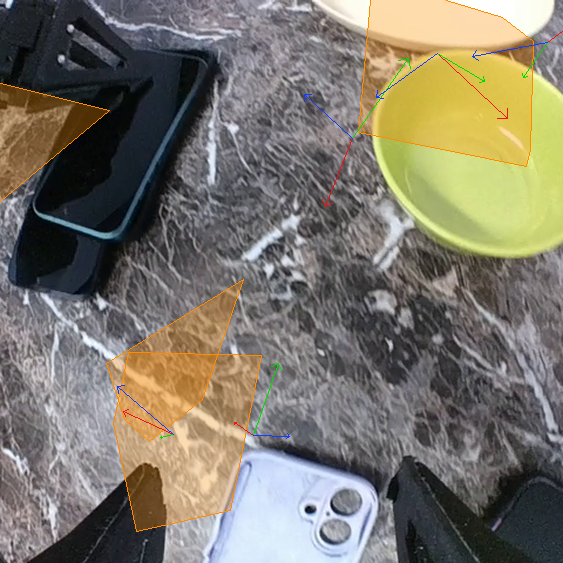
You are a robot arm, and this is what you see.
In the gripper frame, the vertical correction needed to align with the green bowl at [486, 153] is 2.7 inches up.
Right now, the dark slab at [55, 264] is 8.1 inches from the gripper tips.
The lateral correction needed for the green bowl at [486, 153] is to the right.
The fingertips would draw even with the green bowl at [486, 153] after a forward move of 5.8 inches.
